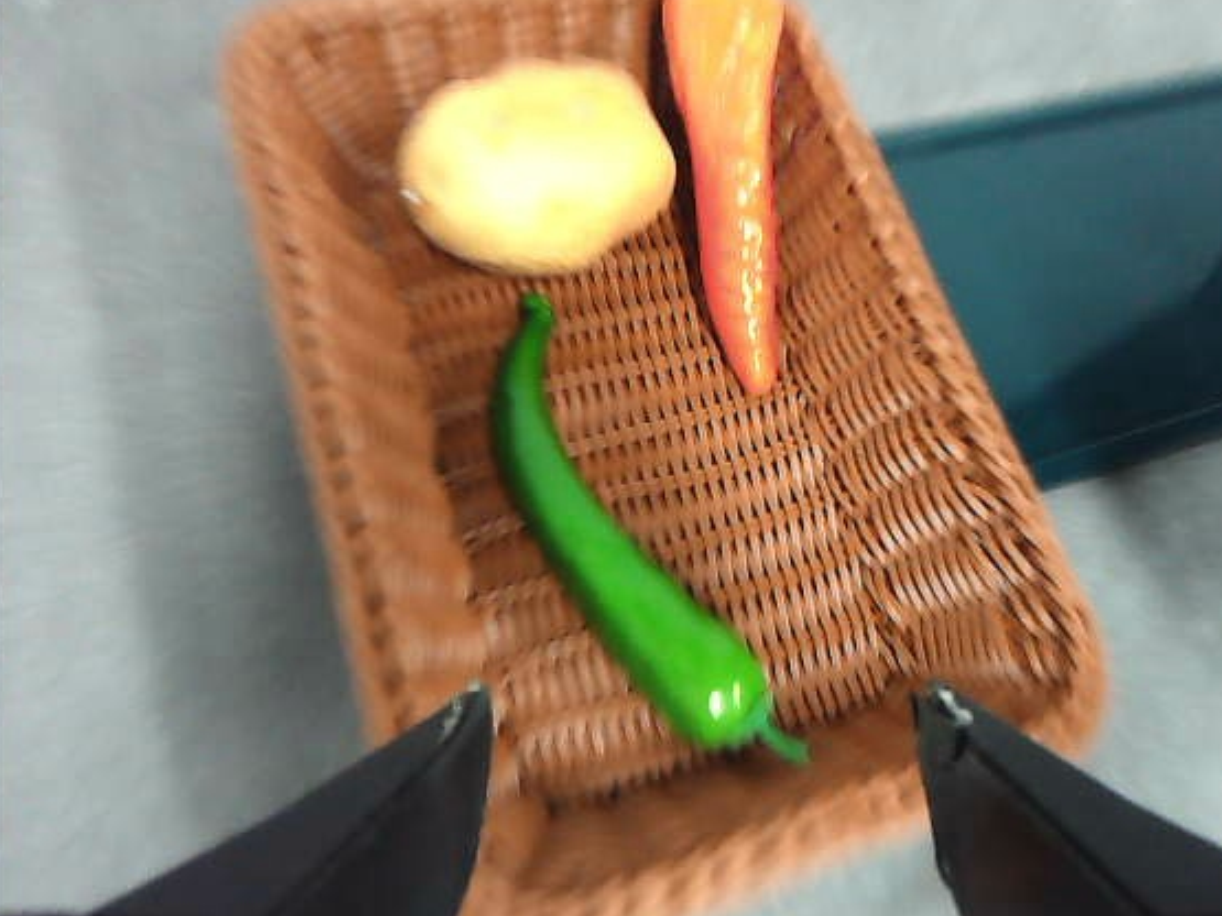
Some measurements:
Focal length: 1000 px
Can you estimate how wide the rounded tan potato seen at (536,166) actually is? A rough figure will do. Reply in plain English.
I'd say 3 inches.
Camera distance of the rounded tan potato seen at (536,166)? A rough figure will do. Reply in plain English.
About 12 inches.
